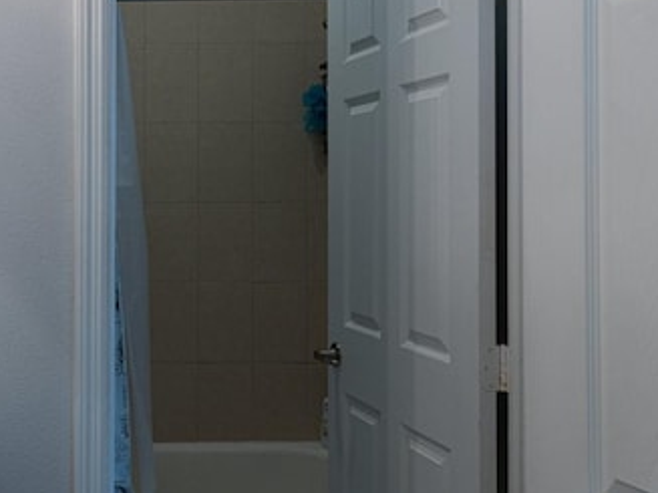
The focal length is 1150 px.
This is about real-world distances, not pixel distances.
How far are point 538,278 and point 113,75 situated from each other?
1.13 meters

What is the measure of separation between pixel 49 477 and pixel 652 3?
145cm

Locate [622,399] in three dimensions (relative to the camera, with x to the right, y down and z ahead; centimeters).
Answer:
(28, 15, 109)

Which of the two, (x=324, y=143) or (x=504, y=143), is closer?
(x=504, y=143)

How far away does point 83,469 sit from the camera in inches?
80.9

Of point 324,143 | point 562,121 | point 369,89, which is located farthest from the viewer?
point 324,143

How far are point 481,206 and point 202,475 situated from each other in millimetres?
2355

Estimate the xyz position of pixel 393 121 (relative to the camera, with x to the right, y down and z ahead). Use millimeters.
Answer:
(148, -285, 2637)

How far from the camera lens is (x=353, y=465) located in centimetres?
293

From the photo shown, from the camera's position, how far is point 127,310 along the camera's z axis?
3.37 m

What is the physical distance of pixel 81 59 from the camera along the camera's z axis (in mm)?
2053

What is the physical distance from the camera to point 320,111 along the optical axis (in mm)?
4227

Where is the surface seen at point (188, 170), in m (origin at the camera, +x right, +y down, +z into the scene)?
(-0.53, -0.29, 4.32)

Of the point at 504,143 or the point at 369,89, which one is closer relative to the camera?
the point at 504,143

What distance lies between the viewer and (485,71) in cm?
219

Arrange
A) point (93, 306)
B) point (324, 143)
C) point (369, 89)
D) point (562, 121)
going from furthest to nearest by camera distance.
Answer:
point (324, 143)
point (369, 89)
point (93, 306)
point (562, 121)

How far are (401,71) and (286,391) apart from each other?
1993mm

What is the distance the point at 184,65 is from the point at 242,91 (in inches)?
9.3

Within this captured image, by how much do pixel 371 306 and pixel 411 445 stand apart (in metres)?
0.39

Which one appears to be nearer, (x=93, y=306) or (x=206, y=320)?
(x=93, y=306)

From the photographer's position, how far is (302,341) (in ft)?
14.1

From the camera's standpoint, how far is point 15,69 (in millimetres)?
2078

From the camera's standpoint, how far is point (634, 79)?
107cm
